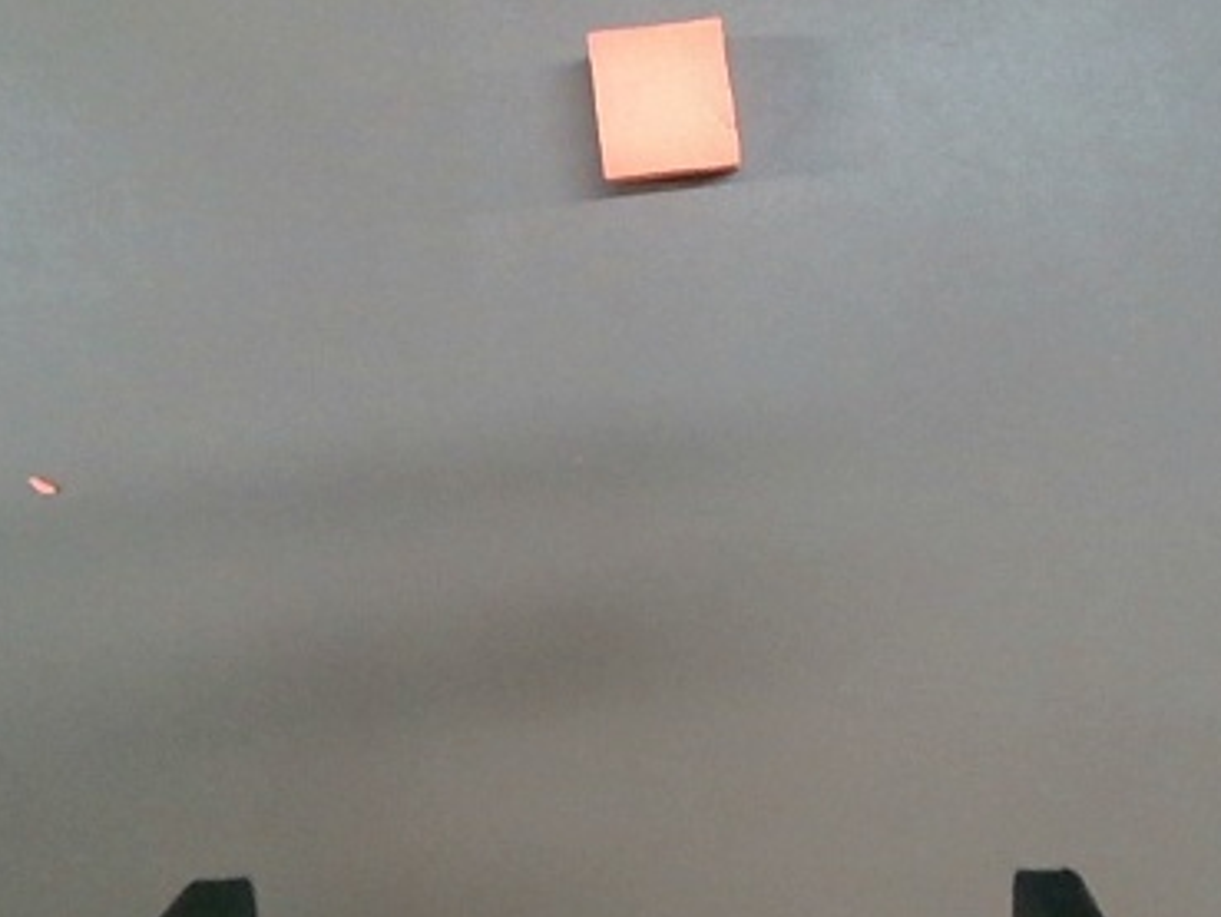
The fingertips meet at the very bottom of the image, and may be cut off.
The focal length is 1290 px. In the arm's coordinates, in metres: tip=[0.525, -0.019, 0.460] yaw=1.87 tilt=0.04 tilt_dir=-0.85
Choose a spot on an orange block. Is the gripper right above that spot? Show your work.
Orange block: pixel (666, 114)
Spot straight below the gripper: (730, 418)
Gap right in the picture ~ -0.025 m
Gap up in the picture ~ 0.141 m
Picture right, in the arm's axes = (cos(yaw), sin(yaw)) = (cos(1.87), sin(1.87)) = (-0.295, 0.956)
Picture up, in the arm's axes = (-sin(yaw), cos(yaw)) = (-0.956, -0.295)
Move = gap right * picture right + gap up * picture up = -0.025 * (-0.295, 0.956) + 0.141 * (-0.956, -0.295) = (-0.127, -0.065) m
New position = tip + move = (0.525, -0.019) + (-0.127, -0.065) = (0.398, -0.084) m
Distance to move = sqrt((-0.127)**2 + (-0.065)**2) = 0.143 m
Lined up (within 0.02 m)? 0.143 >= 0.02, so no
